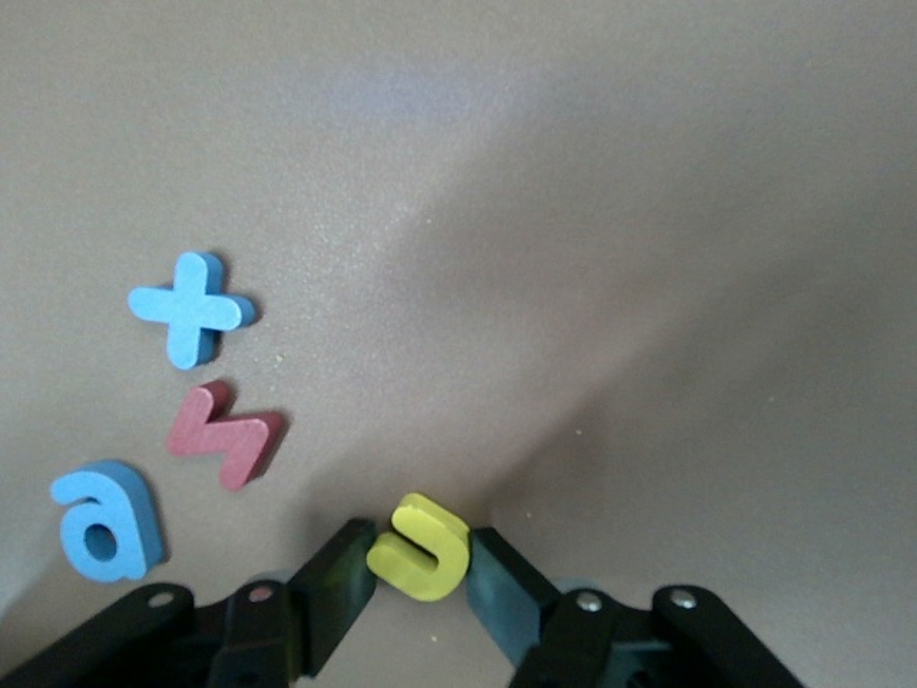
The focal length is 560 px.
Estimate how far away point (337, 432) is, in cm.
15.0
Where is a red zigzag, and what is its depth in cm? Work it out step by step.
Pixel: (218, 433)
Edge pixels: (181, 410), (269, 459)
Size in the image = √((269 − 181)² + (459 − 410)²) = 101 px
Physical size ≈ 2.6 cm
Distance from the camera = focal length × physical size ÷ size in the image = 560 × 2.6 ÷ 101 = 14.4 cm
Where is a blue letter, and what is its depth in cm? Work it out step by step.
Pixel: (103, 519)
Edge pixels: (95, 463), (121, 579)
Size in the image = √((121 − 95)² + (579 − 463)²) = 119 px
Physical size ≈ 3.4 cm
Distance from the camera = focal length × physical size ÷ size in the image = 560 × 3.4 ÷ 119 = 16.0 cm
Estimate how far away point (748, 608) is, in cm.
14.6
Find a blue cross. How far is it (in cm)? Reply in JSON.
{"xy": [189, 307], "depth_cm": 14.0}
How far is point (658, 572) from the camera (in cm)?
14.7
